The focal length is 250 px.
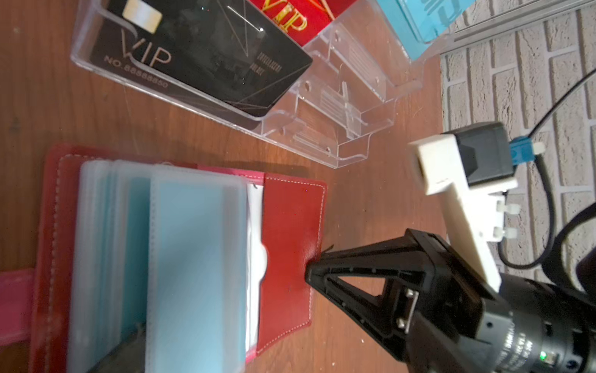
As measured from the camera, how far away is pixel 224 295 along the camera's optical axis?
122 millimetres

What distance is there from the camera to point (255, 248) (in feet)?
0.48

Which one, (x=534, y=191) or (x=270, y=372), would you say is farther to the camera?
(x=534, y=191)

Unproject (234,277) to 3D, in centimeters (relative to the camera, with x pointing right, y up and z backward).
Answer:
(-3.2, -4.3, -12.7)

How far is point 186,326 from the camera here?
10.5cm

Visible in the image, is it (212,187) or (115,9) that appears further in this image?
(212,187)

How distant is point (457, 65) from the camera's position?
0.68 metres

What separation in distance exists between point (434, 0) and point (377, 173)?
0.589 feet

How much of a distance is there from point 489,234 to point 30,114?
22.8 cm

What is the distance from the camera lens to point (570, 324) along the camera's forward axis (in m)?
0.16

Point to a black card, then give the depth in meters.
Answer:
(198, 55), 0.110 meters

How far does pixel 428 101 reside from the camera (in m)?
0.55

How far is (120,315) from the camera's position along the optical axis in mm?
91

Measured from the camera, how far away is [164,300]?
0.322ft

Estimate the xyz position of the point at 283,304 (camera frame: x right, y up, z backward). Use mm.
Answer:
(-10, -74, -171)

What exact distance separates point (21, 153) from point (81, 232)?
3.2cm

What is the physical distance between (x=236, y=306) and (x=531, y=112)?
2.427 ft

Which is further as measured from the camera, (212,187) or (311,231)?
(311,231)

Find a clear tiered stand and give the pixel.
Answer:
[340,113]
